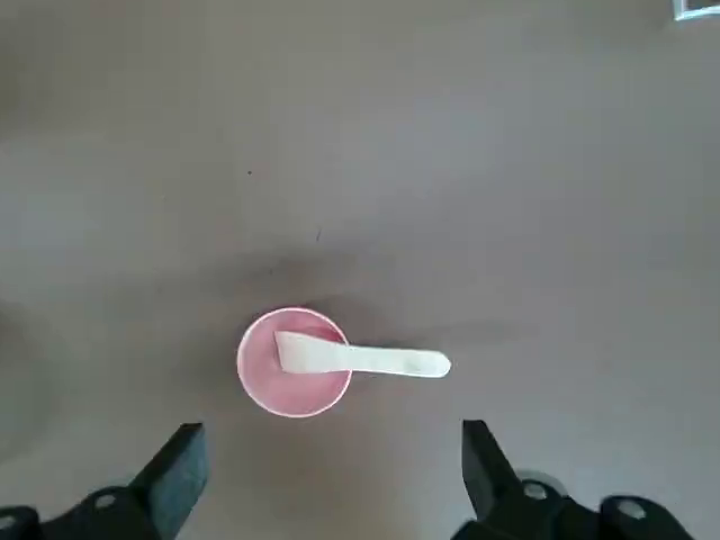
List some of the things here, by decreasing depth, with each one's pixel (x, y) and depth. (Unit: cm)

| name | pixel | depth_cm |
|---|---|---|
| white spatula | [298, 352] | 48.2 |
| pink bowl | [260, 371] | 47.5 |

